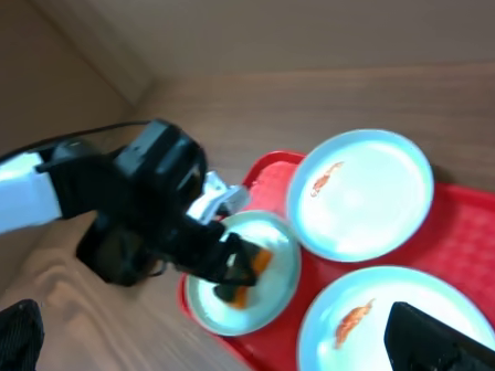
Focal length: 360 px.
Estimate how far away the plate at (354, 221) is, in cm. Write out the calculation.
Real span ≈ 18.1 cm
Opposite edges: (294, 230), (425, 159)
Span in pixels = √((425 − 294)² + (230 − 159)²) = 149 px
Depth = focal length × real span ÷ span in pixels = 360 × 18.1 ÷ 149 = 43.7 cm
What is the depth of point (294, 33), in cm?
62.4
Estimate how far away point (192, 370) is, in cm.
48.3
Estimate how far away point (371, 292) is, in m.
0.403
